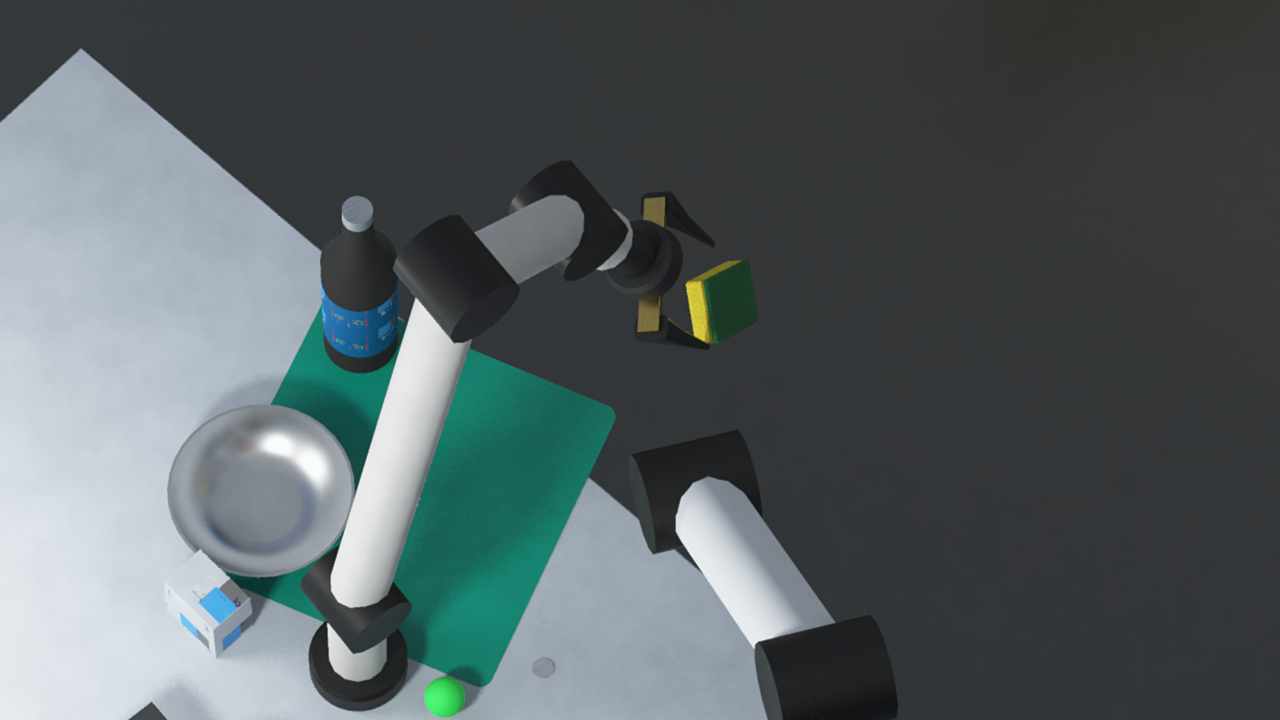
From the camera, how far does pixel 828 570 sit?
5.424m

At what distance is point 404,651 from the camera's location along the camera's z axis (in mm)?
4526

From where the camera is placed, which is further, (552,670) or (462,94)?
(462,94)

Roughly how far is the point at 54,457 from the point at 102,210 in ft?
0.913

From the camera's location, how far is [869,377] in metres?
5.528

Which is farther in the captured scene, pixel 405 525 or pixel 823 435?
pixel 823 435

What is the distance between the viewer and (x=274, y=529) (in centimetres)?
460.4

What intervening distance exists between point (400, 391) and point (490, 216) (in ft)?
5.201

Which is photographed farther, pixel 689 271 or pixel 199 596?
pixel 689 271

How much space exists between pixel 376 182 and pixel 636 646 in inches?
46.74

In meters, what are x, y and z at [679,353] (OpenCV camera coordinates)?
(0.047, -0.008, 5.530)

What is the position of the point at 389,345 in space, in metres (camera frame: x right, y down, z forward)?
(-0.252, -0.015, 4.654)

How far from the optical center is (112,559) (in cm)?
458.8

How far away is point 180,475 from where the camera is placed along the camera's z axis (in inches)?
180.76

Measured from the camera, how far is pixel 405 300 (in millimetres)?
5542

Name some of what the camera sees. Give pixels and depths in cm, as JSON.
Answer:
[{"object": "ball", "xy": [444, 697], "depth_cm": 450.4}, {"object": "bottle", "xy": [359, 292], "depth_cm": 450.9}]

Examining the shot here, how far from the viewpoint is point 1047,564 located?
543.9 centimetres

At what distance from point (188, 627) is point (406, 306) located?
1.055 metres
